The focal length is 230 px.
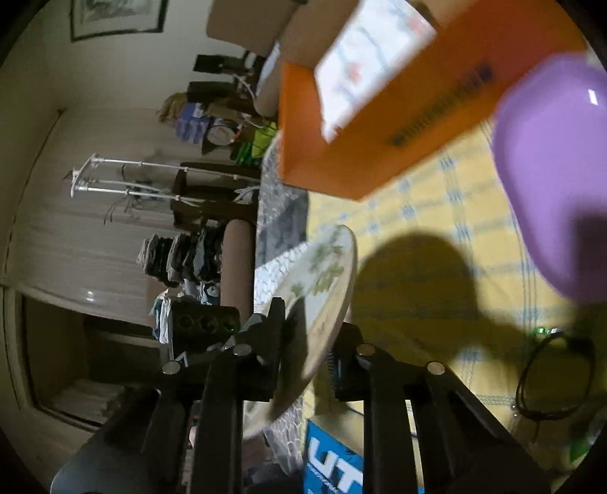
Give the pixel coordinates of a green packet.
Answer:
[584,444]

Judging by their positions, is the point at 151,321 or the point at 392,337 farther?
the point at 151,321

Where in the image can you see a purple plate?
(550, 171)

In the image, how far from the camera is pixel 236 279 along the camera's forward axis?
3.443 feet

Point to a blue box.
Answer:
(334, 467)

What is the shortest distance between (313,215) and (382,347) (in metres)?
0.207

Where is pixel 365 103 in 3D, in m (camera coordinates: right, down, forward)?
(0.035, -0.077, 0.107)

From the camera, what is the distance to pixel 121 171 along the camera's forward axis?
4.392ft

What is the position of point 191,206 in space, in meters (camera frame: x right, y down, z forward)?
(-0.659, -0.238, 1.293)

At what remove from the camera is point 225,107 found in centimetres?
160.0

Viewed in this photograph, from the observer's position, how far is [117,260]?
1364 millimetres

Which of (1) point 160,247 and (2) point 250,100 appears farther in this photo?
(1) point 160,247

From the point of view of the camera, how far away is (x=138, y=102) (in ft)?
5.059

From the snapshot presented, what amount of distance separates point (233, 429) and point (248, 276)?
41.46 inches

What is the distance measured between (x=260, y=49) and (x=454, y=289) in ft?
5.461

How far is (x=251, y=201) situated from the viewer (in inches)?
58.45

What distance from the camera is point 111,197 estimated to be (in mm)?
1403

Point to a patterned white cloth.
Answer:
(365, 57)

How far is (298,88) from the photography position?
243mm

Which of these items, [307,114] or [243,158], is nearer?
[307,114]

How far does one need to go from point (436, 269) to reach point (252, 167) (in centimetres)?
171.3
